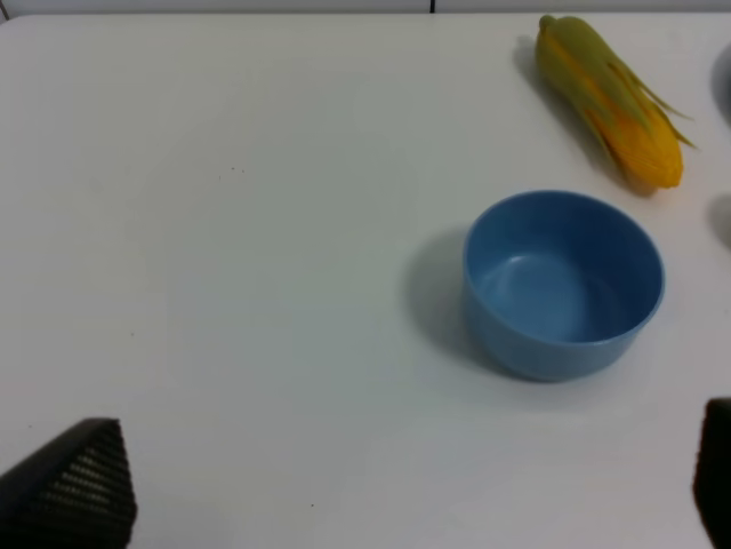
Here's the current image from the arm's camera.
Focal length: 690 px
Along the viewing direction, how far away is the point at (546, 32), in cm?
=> About 54.0 cm from the camera.
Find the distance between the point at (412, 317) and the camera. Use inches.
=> Approximately 16.7 in.
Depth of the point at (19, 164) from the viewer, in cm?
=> About 49.9 cm from the camera.
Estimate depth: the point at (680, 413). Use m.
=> Roughly 0.388 m from the viewpoint.
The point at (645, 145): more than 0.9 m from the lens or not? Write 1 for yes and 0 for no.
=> 0
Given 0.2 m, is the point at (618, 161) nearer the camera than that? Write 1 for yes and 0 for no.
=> 0
